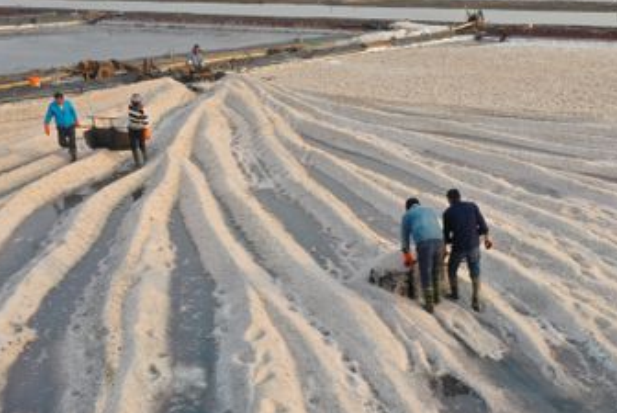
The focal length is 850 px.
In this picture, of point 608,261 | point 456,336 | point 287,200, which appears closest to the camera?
point 456,336

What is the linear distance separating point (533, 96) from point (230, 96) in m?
8.71

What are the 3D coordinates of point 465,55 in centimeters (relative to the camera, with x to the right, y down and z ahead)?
(635, -607, 3426)

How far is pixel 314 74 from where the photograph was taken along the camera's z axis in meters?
30.0

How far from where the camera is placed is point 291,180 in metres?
16.1

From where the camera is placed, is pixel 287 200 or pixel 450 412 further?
pixel 287 200

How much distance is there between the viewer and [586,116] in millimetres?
21544

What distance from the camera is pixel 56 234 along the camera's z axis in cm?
1364

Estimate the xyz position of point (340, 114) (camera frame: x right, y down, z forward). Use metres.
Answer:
(0.85, -2.38, 22.29)

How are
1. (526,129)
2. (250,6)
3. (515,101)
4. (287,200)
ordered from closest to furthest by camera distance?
(287,200), (526,129), (515,101), (250,6)

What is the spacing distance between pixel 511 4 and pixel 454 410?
5437 centimetres

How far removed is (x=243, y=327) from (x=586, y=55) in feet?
89.8

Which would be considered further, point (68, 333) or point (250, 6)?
point (250, 6)

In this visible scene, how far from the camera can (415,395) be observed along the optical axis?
27.3 feet

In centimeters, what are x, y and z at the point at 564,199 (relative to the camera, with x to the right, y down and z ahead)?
(454, -14, 1479)

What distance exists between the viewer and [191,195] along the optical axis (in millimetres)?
15348

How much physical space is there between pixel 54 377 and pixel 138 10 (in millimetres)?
56709

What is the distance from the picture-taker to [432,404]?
8.18 meters

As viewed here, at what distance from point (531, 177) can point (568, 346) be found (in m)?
7.25

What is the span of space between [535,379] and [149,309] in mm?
4688

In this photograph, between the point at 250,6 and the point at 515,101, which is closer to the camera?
the point at 515,101

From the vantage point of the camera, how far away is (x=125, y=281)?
11.5m

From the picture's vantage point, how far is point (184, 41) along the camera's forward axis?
43.1 metres
